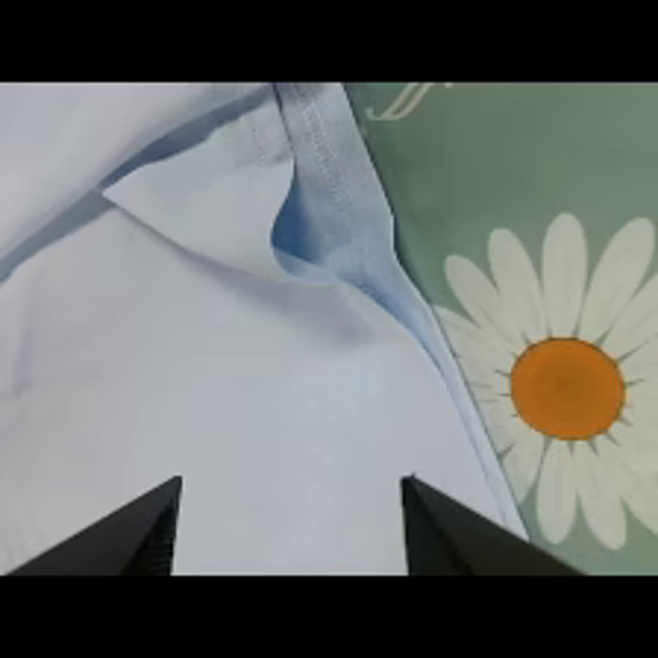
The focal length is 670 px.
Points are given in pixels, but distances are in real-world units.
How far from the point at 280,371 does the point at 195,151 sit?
0.103 m

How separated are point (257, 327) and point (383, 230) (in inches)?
3.01

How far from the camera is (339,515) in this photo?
309 mm

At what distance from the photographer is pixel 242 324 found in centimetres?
30.8

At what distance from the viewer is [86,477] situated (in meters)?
0.400

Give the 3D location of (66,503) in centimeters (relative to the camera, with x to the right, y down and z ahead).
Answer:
(-13.6, 8.5, 41.9)

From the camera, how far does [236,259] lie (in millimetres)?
299

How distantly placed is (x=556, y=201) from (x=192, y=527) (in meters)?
0.243

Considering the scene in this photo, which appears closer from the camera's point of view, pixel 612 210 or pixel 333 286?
pixel 612 210

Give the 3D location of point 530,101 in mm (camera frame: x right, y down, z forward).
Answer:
(79, -86, 218)

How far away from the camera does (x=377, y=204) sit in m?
0.256

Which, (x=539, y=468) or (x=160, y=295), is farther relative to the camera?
(x=160, y=295)

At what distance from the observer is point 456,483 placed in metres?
0.273

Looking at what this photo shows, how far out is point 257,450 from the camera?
0.324 metres

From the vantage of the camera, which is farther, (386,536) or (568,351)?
(386,536)

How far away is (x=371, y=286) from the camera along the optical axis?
268 millimetres

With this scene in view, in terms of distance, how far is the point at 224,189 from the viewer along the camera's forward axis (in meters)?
0.291

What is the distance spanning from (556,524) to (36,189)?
29.6 cm

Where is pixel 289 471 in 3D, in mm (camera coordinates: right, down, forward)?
(2, 49, 317)

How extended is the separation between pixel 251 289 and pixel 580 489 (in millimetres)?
156

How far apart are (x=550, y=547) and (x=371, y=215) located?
145 mm
